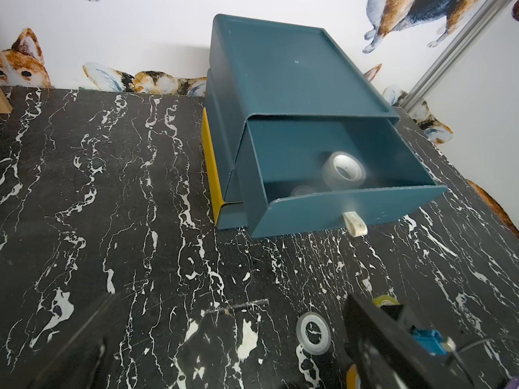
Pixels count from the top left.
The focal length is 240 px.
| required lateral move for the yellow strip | left |
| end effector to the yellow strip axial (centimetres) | 23 |
